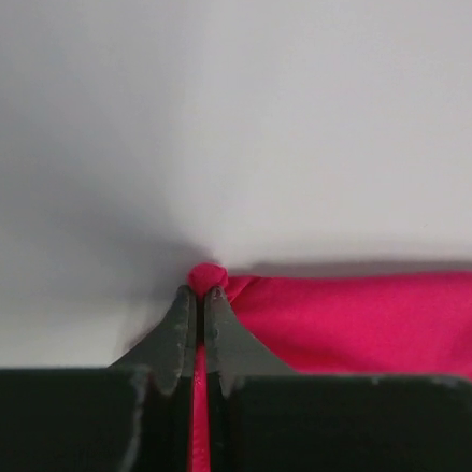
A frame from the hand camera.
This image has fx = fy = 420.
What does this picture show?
A dark two-fingered gripper is pinching a piece of bright pinkish-red fabric above a plain, pale surface.
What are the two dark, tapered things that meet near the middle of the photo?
They are the fingers of the gripper.
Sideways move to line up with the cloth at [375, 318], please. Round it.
Right by 0.07 m.
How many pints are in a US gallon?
Eight pints.
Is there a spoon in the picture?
No, there isn't.
